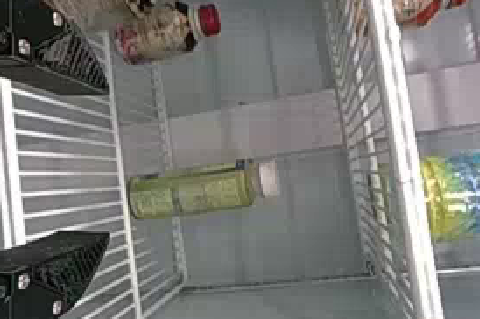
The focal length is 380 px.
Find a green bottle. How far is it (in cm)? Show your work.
Position in the image: (204, 190)
Endpoints: (131, 200), (275, 179)
Apparent size = √((275 - 131)² + (200 - 179)²) = 146 px
Physical size ≈ 17.0 cm
Distance from the camera = focal length × physical size / apparent size = 380 × 17.0 / 146 = 44.2 cm
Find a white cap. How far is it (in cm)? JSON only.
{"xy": [267, 167], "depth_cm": 42.9}
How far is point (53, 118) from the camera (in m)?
0.35
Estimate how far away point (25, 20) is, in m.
0.14
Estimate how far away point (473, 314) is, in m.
0.36
